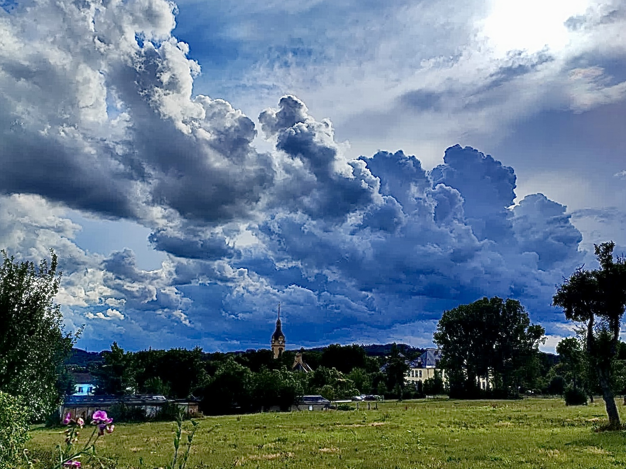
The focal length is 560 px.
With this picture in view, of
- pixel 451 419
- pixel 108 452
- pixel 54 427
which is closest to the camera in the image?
pixel 108 452

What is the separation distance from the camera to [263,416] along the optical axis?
53.6 m

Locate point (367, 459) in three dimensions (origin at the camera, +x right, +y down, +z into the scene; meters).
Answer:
(2.03, 8.40, 20.87)

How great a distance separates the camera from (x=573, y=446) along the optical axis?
22.7 metres

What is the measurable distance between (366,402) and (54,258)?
6231 centimetres

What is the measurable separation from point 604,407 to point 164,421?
1624 inches

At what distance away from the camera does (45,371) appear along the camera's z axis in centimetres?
2128

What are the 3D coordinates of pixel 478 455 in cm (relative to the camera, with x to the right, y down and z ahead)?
(620, 832, 2100)

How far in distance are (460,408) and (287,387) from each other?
22338mm

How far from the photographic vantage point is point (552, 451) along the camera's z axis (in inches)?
836

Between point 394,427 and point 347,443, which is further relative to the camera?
point 394,427

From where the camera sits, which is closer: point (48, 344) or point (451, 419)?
point (48, 344)

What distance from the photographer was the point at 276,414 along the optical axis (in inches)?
2203

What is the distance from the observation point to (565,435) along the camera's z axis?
87.6 ft

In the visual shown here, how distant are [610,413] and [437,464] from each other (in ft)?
49.3

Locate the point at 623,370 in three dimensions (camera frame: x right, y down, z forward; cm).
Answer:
(1678, 737, 3027)

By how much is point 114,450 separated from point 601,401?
2359 inches

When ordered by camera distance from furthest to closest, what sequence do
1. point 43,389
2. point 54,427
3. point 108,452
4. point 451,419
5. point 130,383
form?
point 130,383 > point 54,427 > point 451,419 > point 108,452 > point 43,389

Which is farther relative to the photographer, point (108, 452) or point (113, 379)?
point (113, 379)

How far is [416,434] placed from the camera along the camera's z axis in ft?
96.6

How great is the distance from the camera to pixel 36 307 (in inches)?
859

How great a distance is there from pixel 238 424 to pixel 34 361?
24.6m

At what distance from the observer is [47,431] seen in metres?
48.7
